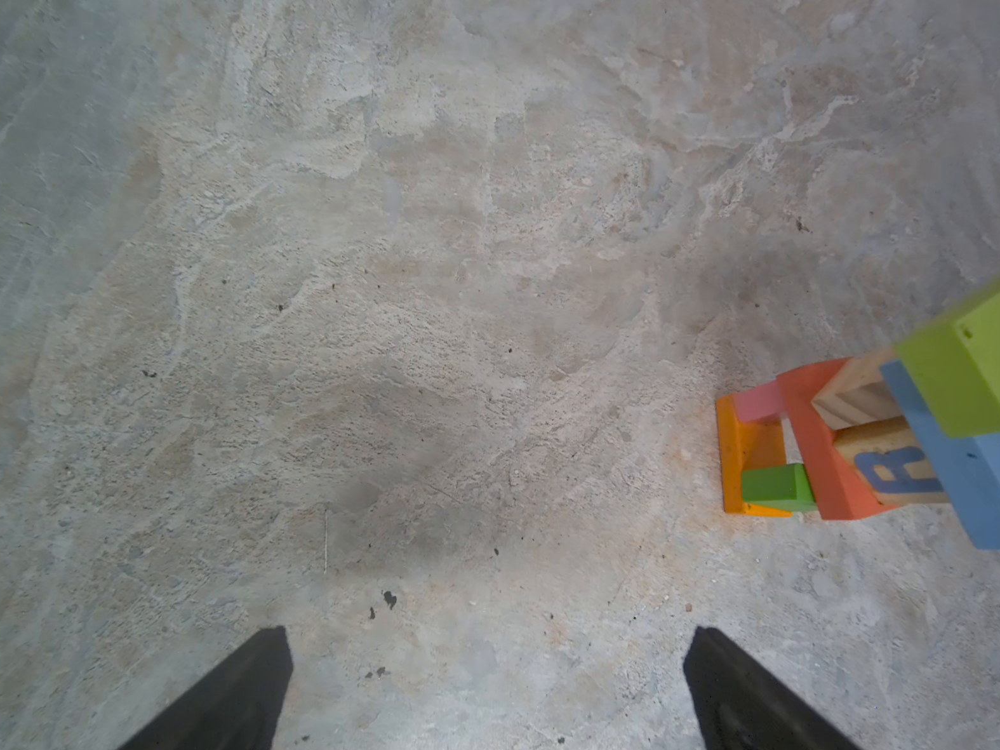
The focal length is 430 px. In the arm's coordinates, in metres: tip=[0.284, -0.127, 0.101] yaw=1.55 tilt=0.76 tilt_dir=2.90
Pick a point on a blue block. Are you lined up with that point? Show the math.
Blue block: at (985, 469)
Spot straight below the gripper: (438, 593)
Error right in the picture ≈ 0.149 m
Error up in the picture ≈ 0.040 m
Picture right, in the arm's axes = (cos(yaw), sin(yaw)) = (cos(1.55), sin(1.55)) = (0.021, 1.000)
Picture up, in the arm's axes = (-sin(yaw), cos(yaw)) = (-1.000, 0.021)
Move = error right × picture right + error up × picture up = 0.149 × (0.021, 1.000) + 0.040 × (-1.000, 0.021) = (-0.037, 0.150) m
Goal = tip + move = (0.284, -0.127) + (-0.037, 0.150) = (0.247, 0.023) m
Length of the move = √((-0.037)² + 0.150²) = 0.154 m
Lined up (within 0.02 m)? 0.154 ≥ 0.02, so no
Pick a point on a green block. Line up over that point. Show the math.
Green block: at (773, 488)
Spot straight below the gripper: (438, 593)
Error right in the picture ≈ 0.147 m
Error up in the picture ≈ 0.041 m
Picture right, in the arm's axes = (cos(yaw), sin(yaw)) = (cos(1.55), sin(1.55)) = (0.021, 1.000)
Picture up, in the arm's axes = (-sin(yaw), cos(yaw)) = (-1.000, 0.021)
Move = error right × picture right + error up × picture up = 0.147 × (0.021, 1.000) + 0.041 × (-1.000, 0.021) = (-0.038, 0.148) m
Goal = tip + move = (0.284, -0.127) + (-0.038, 0.148) = (0.246, 0.021) m
Length of the move = √((-0.038)² + 0.148²) = 0.153 m
Lined up already (within 0.02 m)? 0.153 ≥ 0.02, so no
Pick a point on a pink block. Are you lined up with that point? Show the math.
Pink block: at (760, 406)
Spot straight below the gripper: (438, 593)
Error right in the picture ≈ 0.150 m
Error up in the picture ≈ 0.078 m
Picture right, in the arm's axes = (cos(yaw), sin(yaw)) = (cos(1.55), sin(1.55)) = (0.021, 1.000)
Picture up, in the arm's axes = (-sin(yaw), cos(yaw)) = (-1.000, 0.021)
Move = error right × picture right + error up × picture up = 0.150 × (0.021, 1.000) + 0.078 × (-1.000, 0.021) = (-0.075, 0.152) m
Goal = tip + move = (0.284, -0.127) + (-0.075, 0.152) = (0.209, 0.025) m
Length of the move = √((-0.075)² + 0.152²) = 0.169 m
Lined up (within 0.02 m)? 0.169 ≥ 0.02, so no
